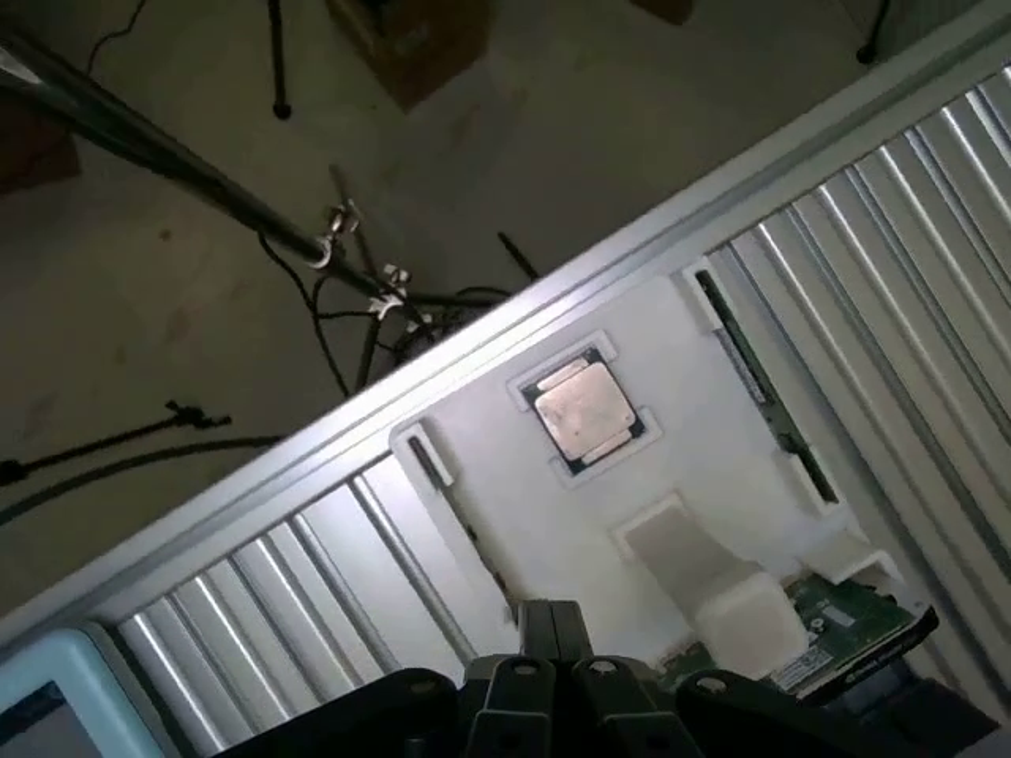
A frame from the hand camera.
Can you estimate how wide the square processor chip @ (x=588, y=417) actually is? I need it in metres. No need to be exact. Roughly 0.04 m.
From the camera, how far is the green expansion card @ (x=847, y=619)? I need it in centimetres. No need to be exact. 28 cm.
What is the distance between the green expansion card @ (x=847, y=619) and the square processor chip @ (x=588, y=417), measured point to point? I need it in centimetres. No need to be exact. Approximately 15 cm.
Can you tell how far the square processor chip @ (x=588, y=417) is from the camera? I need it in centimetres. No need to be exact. 32 cm or so.
